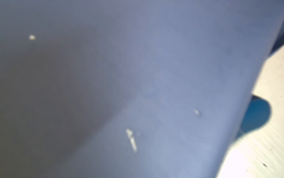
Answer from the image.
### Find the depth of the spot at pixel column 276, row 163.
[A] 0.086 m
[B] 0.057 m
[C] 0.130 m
[C] 0.130 m

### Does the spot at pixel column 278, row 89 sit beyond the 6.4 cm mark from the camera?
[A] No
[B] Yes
[B] Yes

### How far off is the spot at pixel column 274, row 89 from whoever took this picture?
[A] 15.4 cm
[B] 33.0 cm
[A] 15.4 cm

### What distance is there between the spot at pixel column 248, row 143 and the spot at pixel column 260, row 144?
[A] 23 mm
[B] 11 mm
[B] 11 mm

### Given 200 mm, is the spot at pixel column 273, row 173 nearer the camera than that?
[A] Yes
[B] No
[A] Yes

